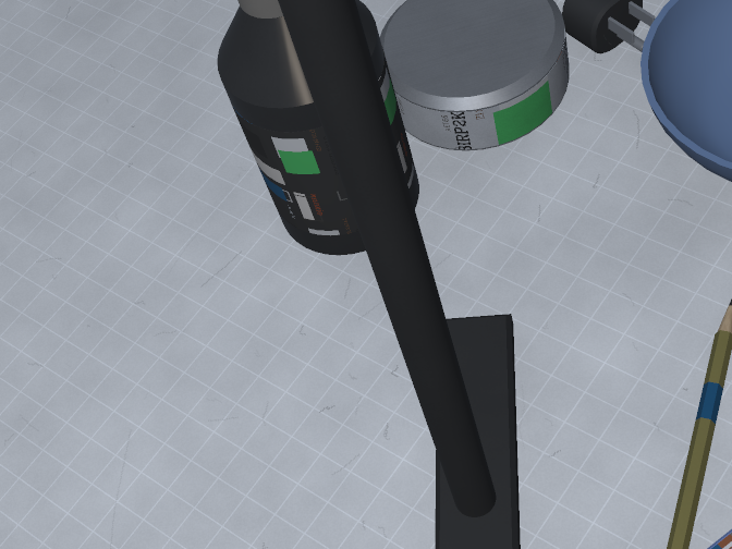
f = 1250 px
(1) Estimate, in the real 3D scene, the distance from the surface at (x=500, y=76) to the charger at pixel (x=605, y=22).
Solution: Close to 0.062 m.
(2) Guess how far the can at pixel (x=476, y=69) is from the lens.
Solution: It's 0.547 m away.
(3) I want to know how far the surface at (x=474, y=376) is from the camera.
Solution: 0.487 m.
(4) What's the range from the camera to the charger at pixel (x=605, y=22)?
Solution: Looks like 0.565 m.
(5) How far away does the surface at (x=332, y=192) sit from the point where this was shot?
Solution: It's about 0.512 m away.
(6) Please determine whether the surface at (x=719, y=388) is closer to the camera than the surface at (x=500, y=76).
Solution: Yes
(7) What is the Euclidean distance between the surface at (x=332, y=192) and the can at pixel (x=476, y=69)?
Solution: I'd say 0.090 m.
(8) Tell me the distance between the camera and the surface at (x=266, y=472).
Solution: Approximately 0.495 m.
